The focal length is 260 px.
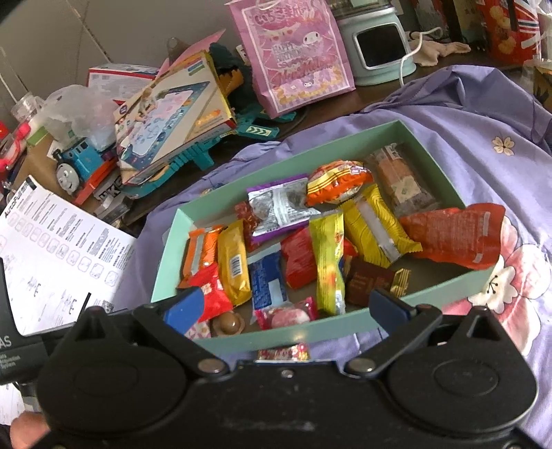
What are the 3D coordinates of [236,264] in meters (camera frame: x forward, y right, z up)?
(0.318, -0.062, -0.047)

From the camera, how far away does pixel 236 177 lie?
1.566 ft

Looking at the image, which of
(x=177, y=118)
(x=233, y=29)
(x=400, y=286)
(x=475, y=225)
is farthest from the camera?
(x=233, y=29)

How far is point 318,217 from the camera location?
28.0 centimetres

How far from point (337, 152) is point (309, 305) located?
0.21 metres

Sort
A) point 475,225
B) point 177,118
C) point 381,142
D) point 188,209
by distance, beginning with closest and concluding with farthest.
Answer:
point 475,225, point 381,142, point 188,209, point 177,118

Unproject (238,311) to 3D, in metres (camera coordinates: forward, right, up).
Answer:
(0.295, -0.057, -0.100)

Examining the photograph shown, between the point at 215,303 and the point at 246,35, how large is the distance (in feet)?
1.44

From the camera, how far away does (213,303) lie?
0.959ft

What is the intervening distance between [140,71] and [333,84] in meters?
0.62

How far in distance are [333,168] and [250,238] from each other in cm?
15.0

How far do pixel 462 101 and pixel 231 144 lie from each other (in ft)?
1.65

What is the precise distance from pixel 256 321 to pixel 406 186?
229 mm

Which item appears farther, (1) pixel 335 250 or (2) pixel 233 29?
(2) pixel 233 29

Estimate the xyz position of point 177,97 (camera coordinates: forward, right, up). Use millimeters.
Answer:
(498, -252, 302)

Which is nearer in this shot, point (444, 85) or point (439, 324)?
point (439, 324)

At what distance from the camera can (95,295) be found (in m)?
0.48

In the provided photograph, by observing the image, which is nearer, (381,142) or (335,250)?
(335,250)

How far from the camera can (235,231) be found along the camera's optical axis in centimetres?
36.0

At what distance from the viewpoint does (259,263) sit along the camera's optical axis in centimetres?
31.2

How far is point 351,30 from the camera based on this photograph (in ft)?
1.34

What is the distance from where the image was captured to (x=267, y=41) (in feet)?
1.24

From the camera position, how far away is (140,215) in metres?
0.61
